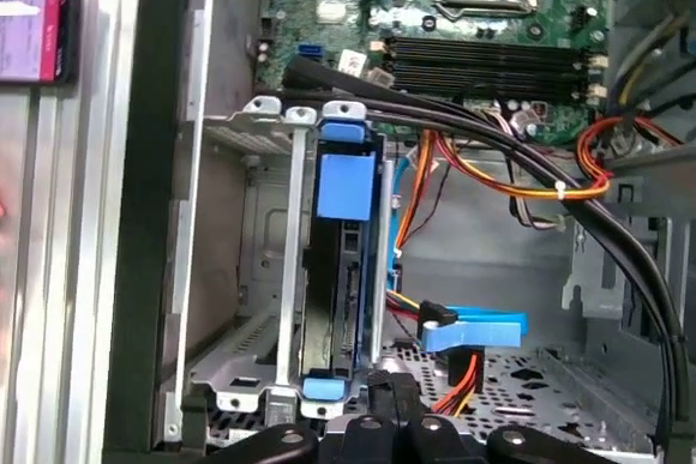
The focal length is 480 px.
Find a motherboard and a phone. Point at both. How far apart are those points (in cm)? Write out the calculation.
Motherboard: pixel (472, 6), depth ≈ 33.6 cm
Phone: pixel (29, 14), depth ≈ 35.1 cm
Difference across the image ≈ 32.7 cm
Depth difference = 35.1 − 33.6 = 1.5 cm
Total distance = √(difference across the image² + depth difference²) = √(32.7² + 1.5²) = 32.7 cm
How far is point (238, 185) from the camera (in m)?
0.332
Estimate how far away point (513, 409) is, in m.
0.243
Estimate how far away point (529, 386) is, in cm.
28.0
